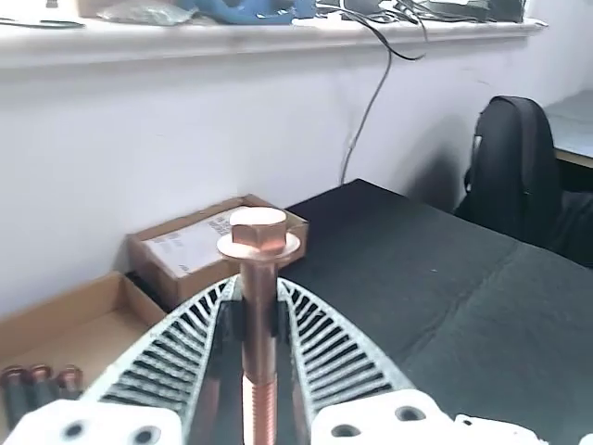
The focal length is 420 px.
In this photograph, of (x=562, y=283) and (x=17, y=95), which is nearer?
(x=17, y=95)

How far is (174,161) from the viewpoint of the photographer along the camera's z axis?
521mm

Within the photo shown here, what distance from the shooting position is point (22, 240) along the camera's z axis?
0.414 m

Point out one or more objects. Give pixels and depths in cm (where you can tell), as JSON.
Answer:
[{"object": "copper bolt", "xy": [258, 305]}, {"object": "dark chair", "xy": [510, 158], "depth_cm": 87.9}]

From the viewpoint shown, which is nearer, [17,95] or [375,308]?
[17,95]

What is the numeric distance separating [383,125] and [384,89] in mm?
75

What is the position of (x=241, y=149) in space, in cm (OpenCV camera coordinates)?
(-6.7, -9.4, 60.2)

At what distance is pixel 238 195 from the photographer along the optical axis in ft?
2.077

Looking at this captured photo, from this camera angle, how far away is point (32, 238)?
0.422 m

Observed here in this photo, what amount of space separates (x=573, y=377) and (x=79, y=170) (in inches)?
21.73

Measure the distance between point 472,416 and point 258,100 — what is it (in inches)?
17.74

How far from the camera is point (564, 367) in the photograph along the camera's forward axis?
450mm

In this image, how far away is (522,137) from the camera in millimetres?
879

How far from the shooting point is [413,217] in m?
0.754

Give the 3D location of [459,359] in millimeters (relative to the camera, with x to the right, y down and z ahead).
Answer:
(178, 150, 442)

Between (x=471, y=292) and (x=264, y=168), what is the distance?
34.3cm

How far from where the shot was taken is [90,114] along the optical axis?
1.360 feet

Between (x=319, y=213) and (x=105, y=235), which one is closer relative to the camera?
(x=105, y=235)
